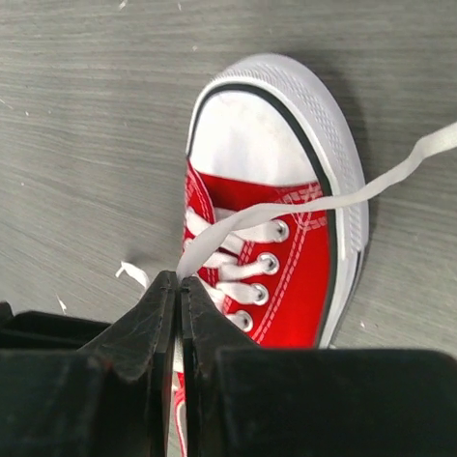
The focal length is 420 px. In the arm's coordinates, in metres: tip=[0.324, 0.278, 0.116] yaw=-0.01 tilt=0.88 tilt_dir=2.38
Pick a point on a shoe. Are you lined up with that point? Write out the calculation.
Shoe: at (272, 255)
Going straight down, the gripper lands at: (261, 241)
Error right in the picture ≈ 0.005 m
Error up in the picture ≈ -0.006 m
Picture right, in the arm's axes = (cos(yaw), sin(yaw)) = (cos(-0.01), sin(-0.01)) = (1.000, -0.010)
Picture up, in the arm's axes = (-sin(yaw), cos(yaw)) = (0.010, 1.000)
Move = error right × picture right + error up × picture up = 0.005 × (1.000, -0.010) + (-0.006) × (0.010, 1.000) = (0.005, -0.006) m
Target = tip + move = (0.324, 0.278) + (0.005, -0.006) = (0.329, 0.272) m
Length of the move = √(0.005² + (-0.006)²) = 0.008 m
Lined up (within 0.02 m)? 0.008 < 0.02, so yes
